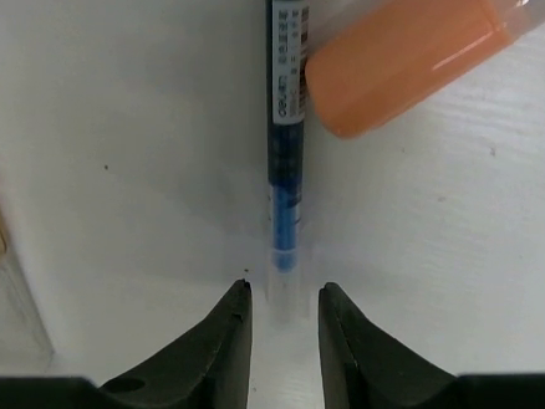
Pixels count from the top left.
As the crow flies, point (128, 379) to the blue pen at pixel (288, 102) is 74 millimetres.
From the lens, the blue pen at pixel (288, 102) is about 122 millimetres away.
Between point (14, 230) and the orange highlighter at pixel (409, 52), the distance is 148 millimetres.
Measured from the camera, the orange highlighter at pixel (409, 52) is 100 millimetres away.
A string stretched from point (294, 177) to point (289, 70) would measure 31 millimetres.
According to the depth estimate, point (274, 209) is 145 millimetres from the camera.
